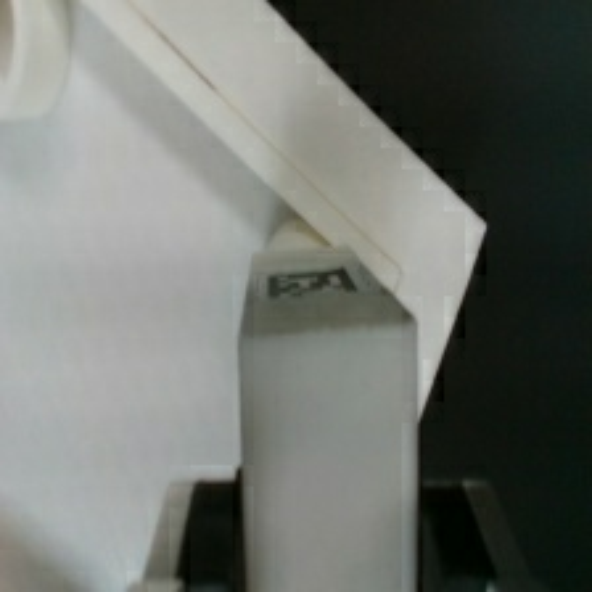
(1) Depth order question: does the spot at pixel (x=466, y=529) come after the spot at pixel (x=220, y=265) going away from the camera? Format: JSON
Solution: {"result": false}
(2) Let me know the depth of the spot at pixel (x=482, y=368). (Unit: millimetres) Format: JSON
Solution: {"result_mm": 173}
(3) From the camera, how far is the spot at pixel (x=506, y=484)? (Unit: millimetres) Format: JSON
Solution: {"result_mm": 181}
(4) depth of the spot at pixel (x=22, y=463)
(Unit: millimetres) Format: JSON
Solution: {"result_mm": 177}
